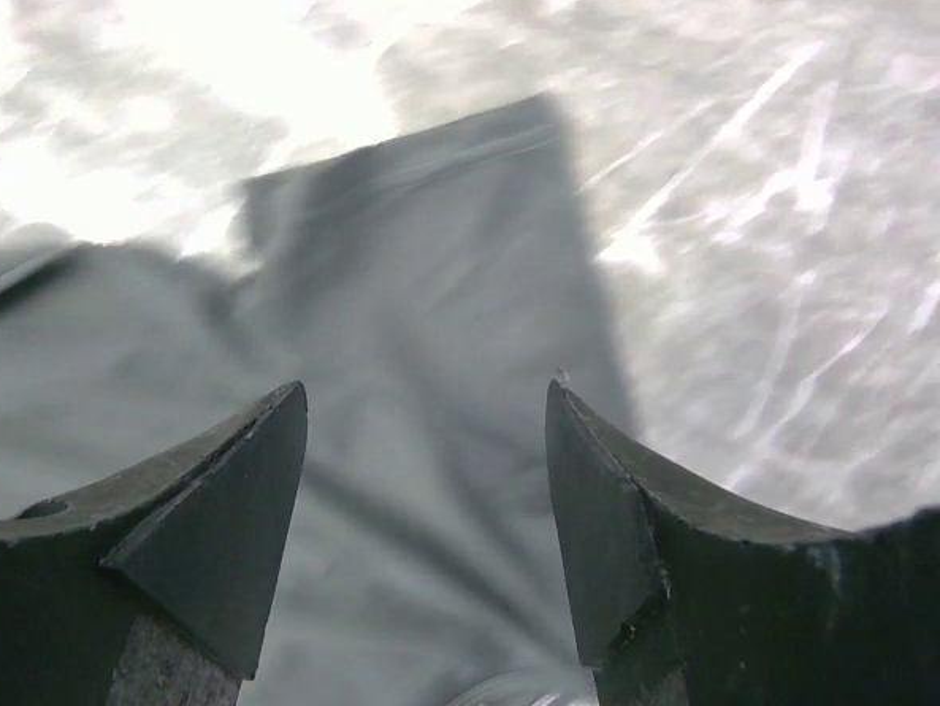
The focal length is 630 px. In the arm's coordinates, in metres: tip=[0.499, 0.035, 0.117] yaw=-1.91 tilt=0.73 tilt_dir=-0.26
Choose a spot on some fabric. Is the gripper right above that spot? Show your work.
Fabric: pixel (420, 286)
Going straight down, the gripper lands at: (454, 328)
Offset right in the image ~ -0.014 m
Offset up in the image ~ 0.017 m
Image right, in the arm's axes = (cos(yaw), sin(yaw)) = (cos(-1.91), sin(-1.91)) = (-0.333, -0.943)
Image up, in the arm's axes = (-sin(yaw), cos(yaw)) = (0.943, -0.333)
Move = offset right * image right + offset up * image up = -0.014 * (-0.333, -0.943) + 0.017 * (0.943, -0.333) = (0.021, 0.008) m
Goal = tip + move = (0.499, 0.035) + (0.021, 0.008) = (0.520, 0.043) m
Distance to move = sqrt(0.021**2 + 0.008**2) = 0.022 m
Lined up (within 0.02 m)? 0.022 >= 0.02, so no
